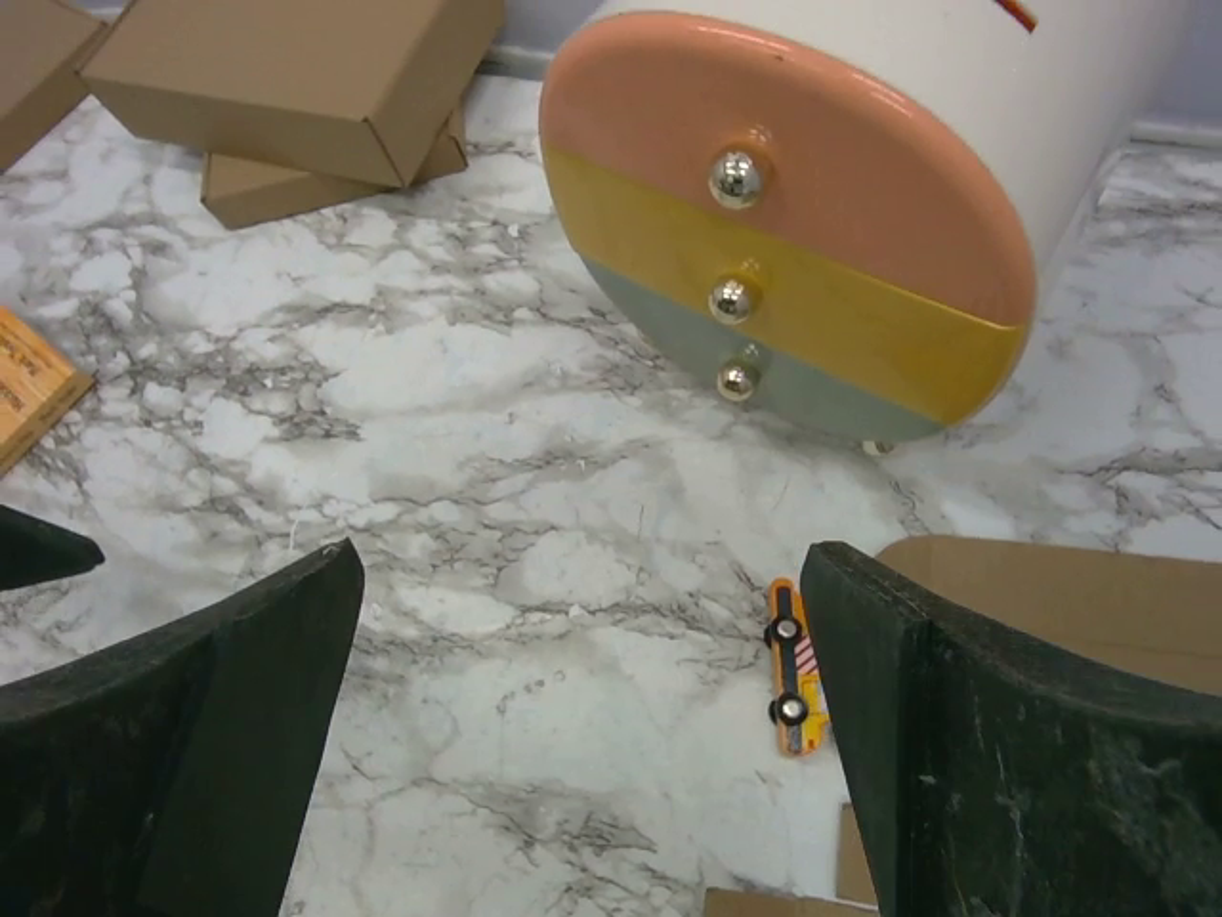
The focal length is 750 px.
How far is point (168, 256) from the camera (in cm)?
59.1
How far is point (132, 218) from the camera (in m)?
0.613
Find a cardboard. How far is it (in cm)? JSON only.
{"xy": [243, 191], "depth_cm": 56.0}
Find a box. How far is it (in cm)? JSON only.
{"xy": [346, 90], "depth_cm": 49.0}
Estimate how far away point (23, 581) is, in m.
0.303
